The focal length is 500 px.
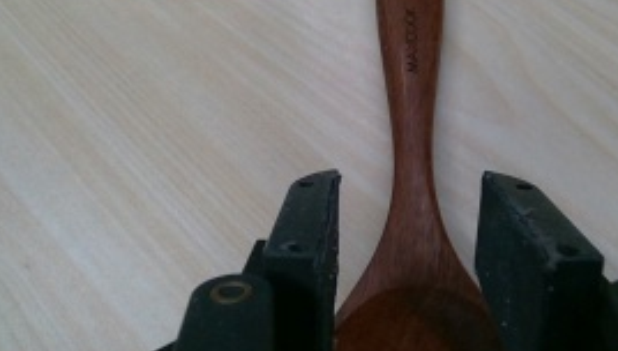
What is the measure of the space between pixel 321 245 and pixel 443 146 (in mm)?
97

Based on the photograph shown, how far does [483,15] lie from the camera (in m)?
0.175

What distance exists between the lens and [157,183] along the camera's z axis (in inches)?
6.86

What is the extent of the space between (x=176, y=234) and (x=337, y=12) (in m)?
0.097

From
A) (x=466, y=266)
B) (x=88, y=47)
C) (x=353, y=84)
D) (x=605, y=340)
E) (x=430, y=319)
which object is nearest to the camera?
(x=605, y=340)

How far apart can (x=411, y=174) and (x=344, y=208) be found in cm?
2.5

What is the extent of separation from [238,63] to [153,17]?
0.041 metres

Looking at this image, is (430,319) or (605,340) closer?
(605,340)

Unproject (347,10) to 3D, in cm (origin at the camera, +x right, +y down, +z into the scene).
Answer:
(1.4, -6.1, 18.4)

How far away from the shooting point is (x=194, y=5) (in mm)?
196

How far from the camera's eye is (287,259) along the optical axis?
73 mm

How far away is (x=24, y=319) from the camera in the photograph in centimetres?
16.7

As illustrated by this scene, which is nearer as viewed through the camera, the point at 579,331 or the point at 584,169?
the point at 579,331

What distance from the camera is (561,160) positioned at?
0.505ft

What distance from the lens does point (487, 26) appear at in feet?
0.569

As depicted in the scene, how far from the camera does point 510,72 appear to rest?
16.6 cm

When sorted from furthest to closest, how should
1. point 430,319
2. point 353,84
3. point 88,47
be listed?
point 88,47
point 353,84
point 430,319

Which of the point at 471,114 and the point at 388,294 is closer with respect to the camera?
the point at 388,294

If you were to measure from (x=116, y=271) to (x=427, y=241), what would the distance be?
0.099 m

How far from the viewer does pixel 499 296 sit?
3.45 inches

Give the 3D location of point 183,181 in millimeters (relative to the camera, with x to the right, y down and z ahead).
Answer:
(-41, 2, 173)

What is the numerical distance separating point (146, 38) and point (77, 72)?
1.11 inches

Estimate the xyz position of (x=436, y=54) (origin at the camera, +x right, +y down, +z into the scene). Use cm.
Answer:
(4.3, -4.0, 16.3)
